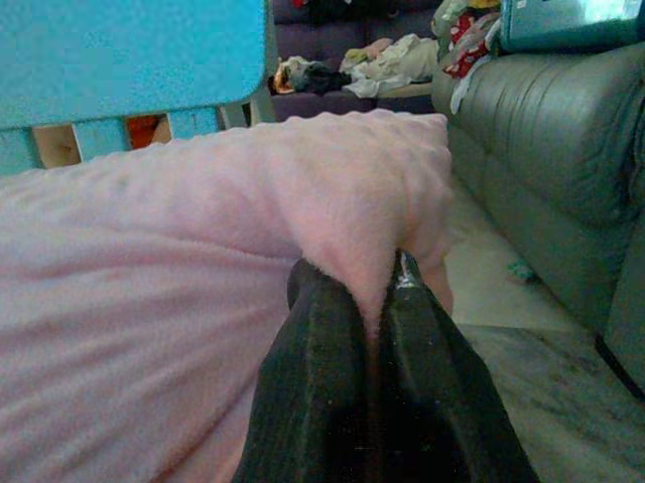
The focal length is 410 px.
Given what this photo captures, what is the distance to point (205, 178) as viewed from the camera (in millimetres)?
121

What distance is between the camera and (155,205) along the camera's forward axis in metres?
0.123

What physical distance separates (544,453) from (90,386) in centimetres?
63.6

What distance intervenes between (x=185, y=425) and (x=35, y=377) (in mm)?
35

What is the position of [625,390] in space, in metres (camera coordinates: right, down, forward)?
(0.467, 0.230, 0.627)

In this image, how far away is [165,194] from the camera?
124 mm

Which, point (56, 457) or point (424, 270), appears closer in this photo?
point (56, 457)

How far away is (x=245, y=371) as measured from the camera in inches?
3.80

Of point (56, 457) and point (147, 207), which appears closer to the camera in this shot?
point (56, 457)

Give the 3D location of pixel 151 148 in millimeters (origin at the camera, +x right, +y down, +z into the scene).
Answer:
(-73, -40, 176)

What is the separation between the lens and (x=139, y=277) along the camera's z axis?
10.8 cm

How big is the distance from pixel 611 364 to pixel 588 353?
0.208 feet

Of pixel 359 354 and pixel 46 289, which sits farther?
pixel 46 289

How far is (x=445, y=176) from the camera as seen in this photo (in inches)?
5.29

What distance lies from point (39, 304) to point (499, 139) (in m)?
0.878

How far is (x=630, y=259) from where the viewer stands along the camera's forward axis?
0.543 m

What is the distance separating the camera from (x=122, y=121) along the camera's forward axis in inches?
15.94
